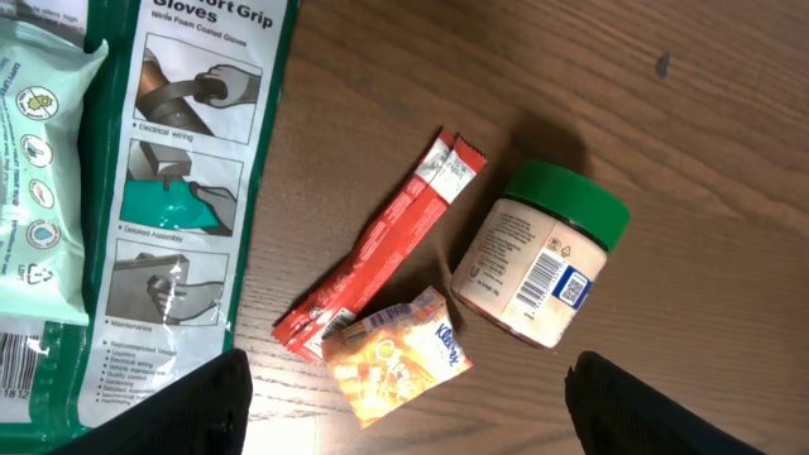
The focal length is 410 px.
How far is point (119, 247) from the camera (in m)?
0.193
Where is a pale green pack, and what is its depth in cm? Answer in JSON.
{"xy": [48, 70], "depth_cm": 15.7}
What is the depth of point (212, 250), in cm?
20.4
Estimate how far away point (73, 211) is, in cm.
17.6
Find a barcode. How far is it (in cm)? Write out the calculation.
Location: (535, 290)
Edge pixels: (527, 304), (554, 258)
Apparent size = √((554 - 527)² + (304 - 258)²) = 53 px
Real size ≈ 2.6 cm
Depth = focal length × real size / apparent size = 410 × 2.6 / 53 = 20.1 cm
